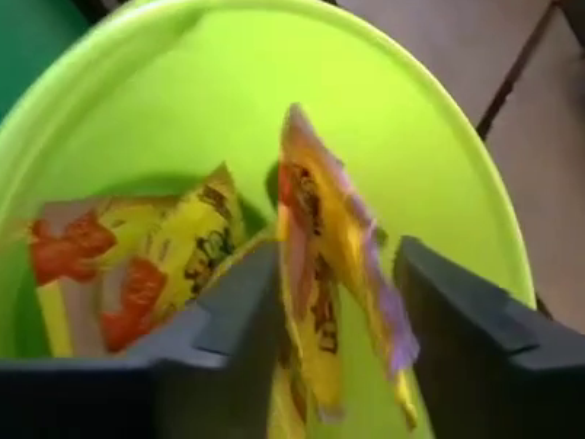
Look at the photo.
**Question:** How big is the sideways gap from the hand to the yellow packet @ (162, 279), and which way?
**Answer:** left 5.5cm

**Question:** How big is the sideways gap from the hand to the green bucket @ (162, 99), and which way?
**Answer:** left 5.0cm

**Question:** From the end effector's own viewpoint, up or down to point at the green bucket?
**Answer:** up

**Question:** What vertical correction in the tool frame aligns the tool tip with the yellow packet @ (162, 279)?
**Answer:** down 2.9cm

